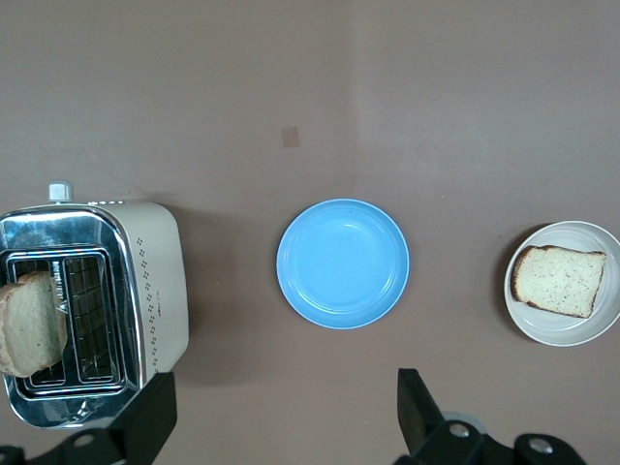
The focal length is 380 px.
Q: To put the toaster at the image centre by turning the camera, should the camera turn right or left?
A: left
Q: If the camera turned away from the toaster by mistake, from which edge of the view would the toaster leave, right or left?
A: left
